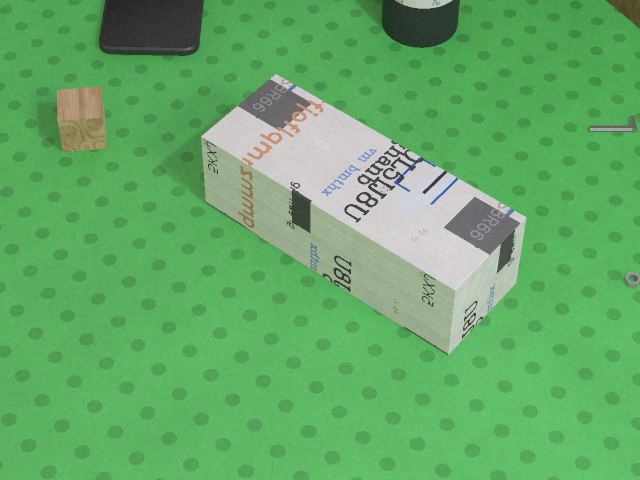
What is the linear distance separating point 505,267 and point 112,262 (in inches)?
10.54

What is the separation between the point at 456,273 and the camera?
997 millimetres

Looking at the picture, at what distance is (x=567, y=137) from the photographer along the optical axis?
1.171 meters

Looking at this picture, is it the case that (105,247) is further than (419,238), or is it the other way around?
(105,247)

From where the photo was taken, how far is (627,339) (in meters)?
1.051

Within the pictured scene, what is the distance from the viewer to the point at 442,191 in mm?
1042

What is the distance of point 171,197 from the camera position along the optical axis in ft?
3.710

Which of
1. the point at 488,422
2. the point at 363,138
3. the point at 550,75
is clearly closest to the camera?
the point at 488,422

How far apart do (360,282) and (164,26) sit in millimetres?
302

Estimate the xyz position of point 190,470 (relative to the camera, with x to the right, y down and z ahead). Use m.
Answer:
(-0.080, 0.142, 0.984)

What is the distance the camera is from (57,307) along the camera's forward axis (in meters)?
1.066

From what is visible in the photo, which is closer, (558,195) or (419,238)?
(419,238)

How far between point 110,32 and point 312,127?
233mm

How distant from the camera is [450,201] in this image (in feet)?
3.401

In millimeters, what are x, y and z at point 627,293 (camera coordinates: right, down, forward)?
(208, 36, 1076)

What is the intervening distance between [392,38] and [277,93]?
0.172m

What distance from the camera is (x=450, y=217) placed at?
1028 millimetres
